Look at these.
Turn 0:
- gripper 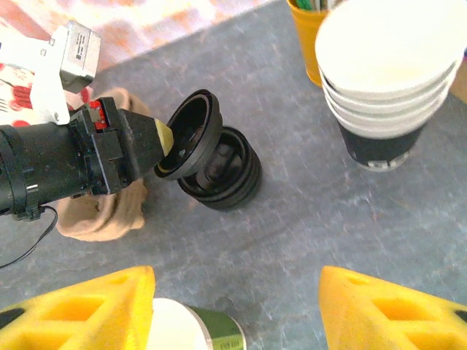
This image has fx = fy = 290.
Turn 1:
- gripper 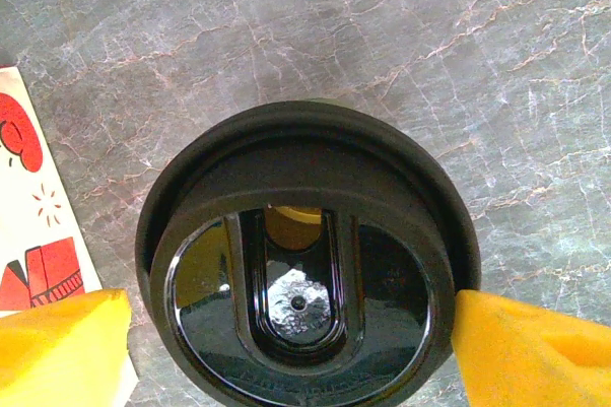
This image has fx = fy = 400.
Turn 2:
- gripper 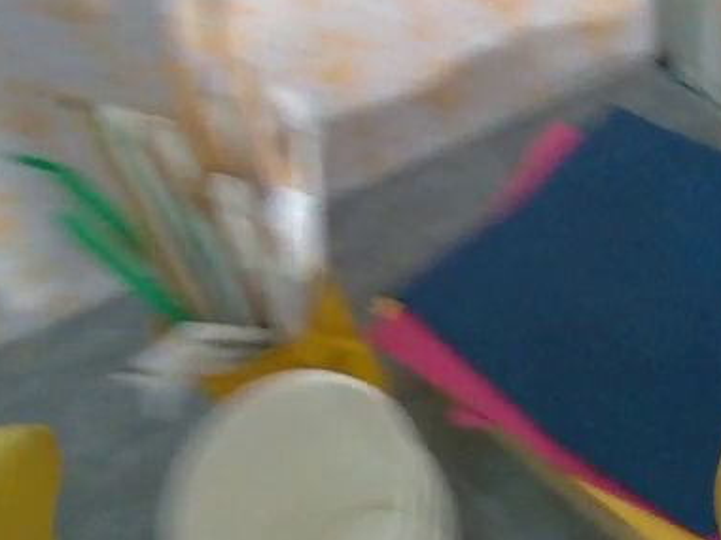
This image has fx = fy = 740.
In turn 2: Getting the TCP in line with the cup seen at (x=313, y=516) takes 2.5 cm to the left and 13.0 cm down.
